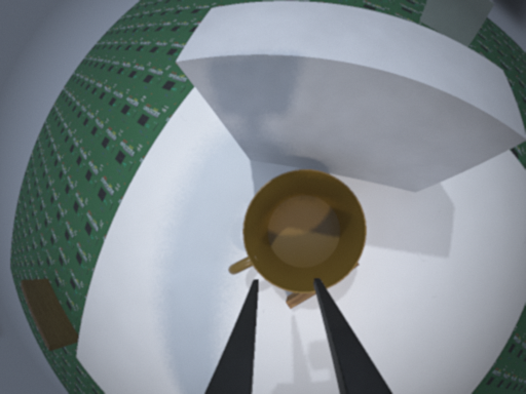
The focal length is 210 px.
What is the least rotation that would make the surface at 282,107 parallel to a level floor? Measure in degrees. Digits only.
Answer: 90
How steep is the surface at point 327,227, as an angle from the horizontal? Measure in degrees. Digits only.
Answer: 0
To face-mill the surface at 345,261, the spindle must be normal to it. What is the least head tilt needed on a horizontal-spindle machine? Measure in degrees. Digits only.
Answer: 5
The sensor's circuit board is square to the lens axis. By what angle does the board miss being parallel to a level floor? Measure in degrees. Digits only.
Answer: 15
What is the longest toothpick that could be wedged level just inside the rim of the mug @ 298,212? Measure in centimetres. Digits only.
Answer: 9.6
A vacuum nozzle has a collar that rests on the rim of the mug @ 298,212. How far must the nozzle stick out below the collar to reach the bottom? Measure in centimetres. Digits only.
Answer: 7.4
